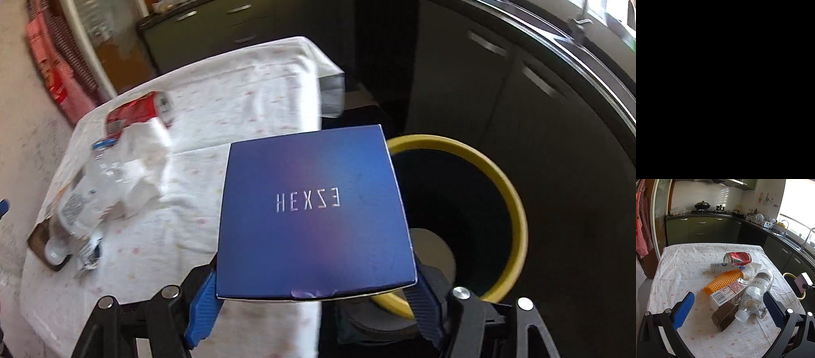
The image puts the spot at pixel <772, 281> at a depth of 23.0 centimetres.
Of the spot at pixel <684, 267> and the spot at pixel <694, 208>, the more distant from the viewpoint is the spot at pixel <694, 208>.
The white tube seen at <722, 267> appears at a camera distance of 30.2 centimetres.
